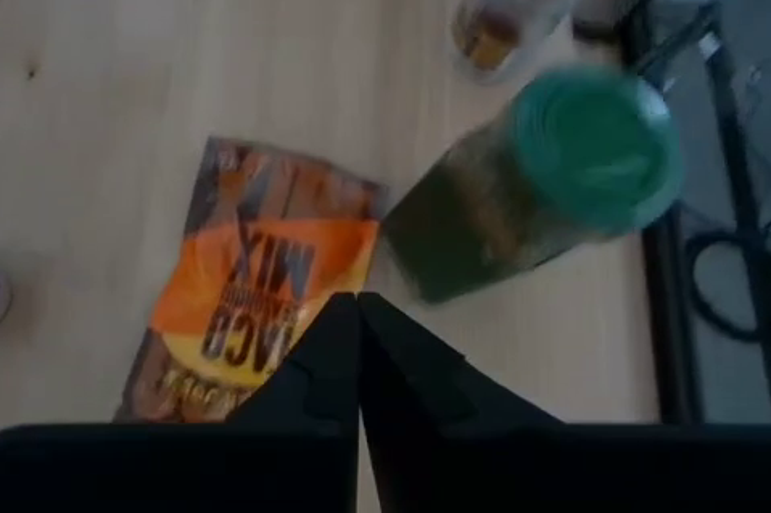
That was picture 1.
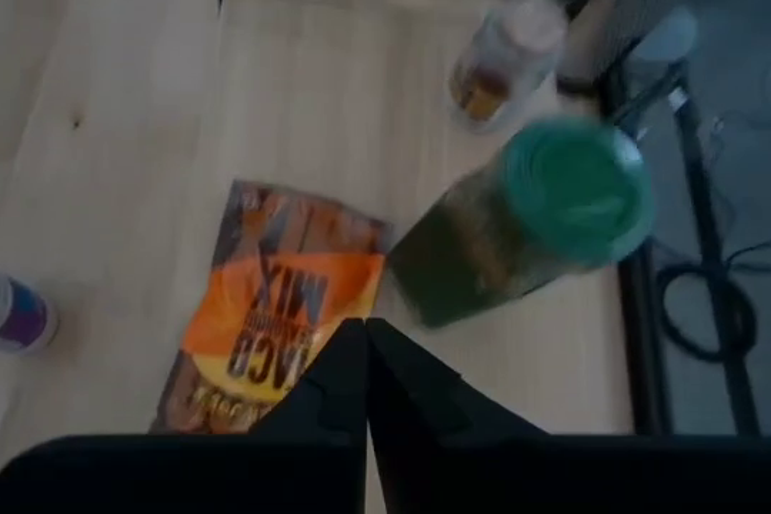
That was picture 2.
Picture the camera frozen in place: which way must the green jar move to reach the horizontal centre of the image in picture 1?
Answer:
Left
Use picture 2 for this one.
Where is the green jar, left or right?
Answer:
Right
